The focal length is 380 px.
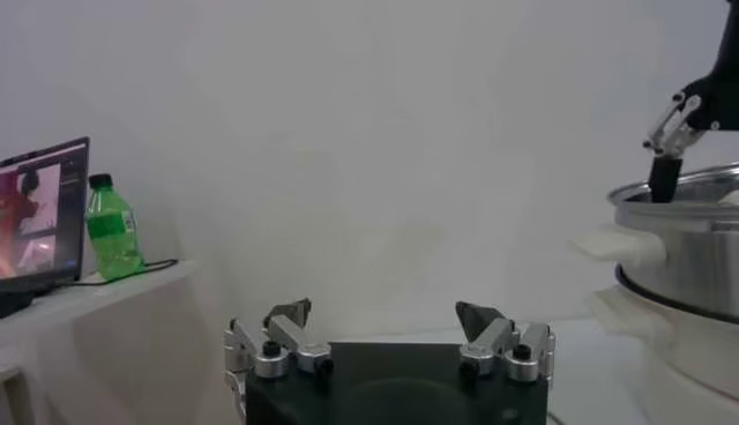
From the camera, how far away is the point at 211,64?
739mm

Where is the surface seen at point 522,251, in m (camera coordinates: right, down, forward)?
(0.244, 0.059, 0.613)

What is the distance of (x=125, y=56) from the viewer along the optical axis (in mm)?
797

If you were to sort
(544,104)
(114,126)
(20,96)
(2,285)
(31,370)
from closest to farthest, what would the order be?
(544,104) → (2,285) → (114,126) → (20,96) → (31,370)

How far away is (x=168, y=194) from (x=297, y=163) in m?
0.32

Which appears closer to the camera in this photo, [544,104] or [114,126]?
[544,104]

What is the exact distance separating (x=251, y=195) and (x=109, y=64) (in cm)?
44.3

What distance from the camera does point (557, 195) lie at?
0.59m

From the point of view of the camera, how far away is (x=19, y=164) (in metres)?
0.75

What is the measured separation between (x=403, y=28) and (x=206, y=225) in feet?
1.78

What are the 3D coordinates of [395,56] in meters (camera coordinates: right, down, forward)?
(0.040, -0.264, 0.634)

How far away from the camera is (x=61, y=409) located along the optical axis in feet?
3.34

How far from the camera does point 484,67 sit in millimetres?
596

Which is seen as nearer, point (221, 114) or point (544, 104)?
point (544, 104)

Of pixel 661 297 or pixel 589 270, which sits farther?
pixel 589 270

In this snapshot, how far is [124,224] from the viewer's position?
0.60 m

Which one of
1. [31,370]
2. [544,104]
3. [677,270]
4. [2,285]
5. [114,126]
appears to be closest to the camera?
[677,270]

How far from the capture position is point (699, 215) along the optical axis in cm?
24.3

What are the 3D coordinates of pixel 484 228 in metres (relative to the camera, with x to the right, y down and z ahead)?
(0.186, 0.022, 0.626)

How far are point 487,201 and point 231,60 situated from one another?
54.4cm

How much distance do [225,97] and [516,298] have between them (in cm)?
64.9

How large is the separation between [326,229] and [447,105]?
30.5 centimetres

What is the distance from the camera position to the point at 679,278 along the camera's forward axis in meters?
0.26
